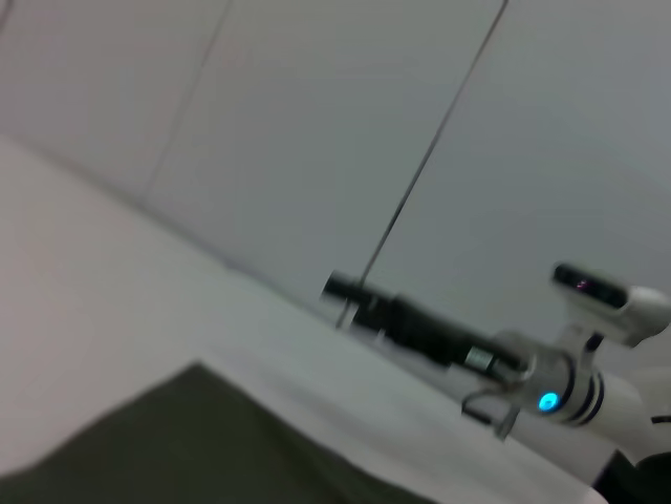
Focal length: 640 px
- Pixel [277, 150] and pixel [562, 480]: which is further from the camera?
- Pixel [277, 150].
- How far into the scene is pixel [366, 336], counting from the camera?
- 88 cm.
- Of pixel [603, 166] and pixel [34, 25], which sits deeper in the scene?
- Pixel [34, 25].
